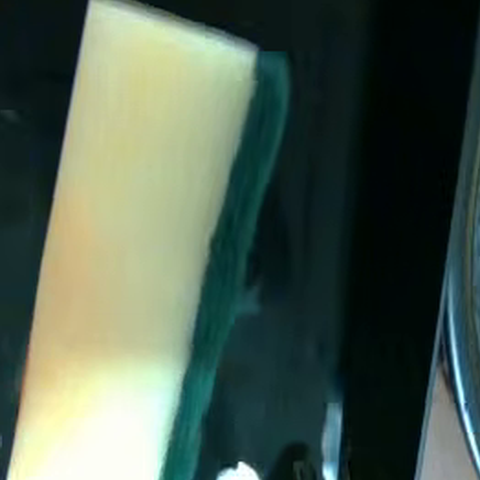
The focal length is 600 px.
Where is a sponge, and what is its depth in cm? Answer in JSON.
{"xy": [182, 92], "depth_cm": 14.3}
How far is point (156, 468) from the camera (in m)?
0.17
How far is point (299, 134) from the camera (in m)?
0.15
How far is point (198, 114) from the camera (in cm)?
14.6
